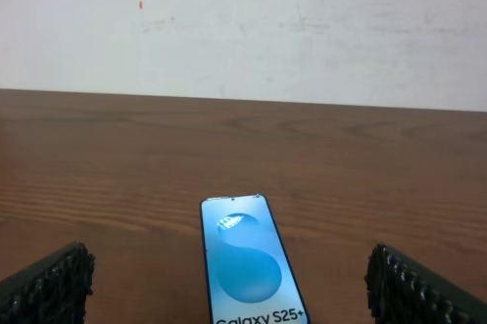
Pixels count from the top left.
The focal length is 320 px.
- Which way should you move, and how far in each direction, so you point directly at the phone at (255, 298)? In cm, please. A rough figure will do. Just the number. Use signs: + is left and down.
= (-2, 15)
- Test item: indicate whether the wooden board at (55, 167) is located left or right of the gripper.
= left
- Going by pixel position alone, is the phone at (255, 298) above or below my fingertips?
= below
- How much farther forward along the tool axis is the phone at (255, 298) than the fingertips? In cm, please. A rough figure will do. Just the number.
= 11
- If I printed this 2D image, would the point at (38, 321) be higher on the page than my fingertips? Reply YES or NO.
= NO
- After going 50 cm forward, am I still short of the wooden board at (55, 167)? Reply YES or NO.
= NO
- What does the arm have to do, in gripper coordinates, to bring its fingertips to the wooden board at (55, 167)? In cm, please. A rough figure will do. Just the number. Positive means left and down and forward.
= (23, 13, 29)
